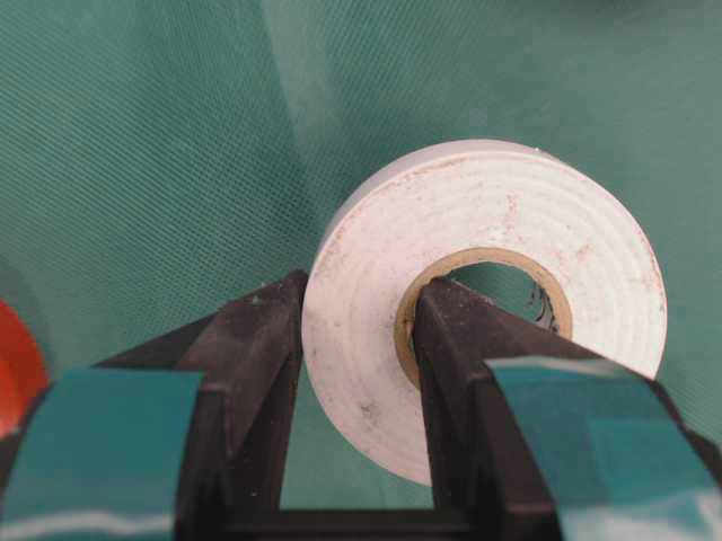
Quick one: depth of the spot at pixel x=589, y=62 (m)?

Close to 0.183 metres.

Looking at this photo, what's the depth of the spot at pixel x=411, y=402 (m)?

Estimated at 0.146 metres.

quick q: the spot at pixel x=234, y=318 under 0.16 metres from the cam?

yes

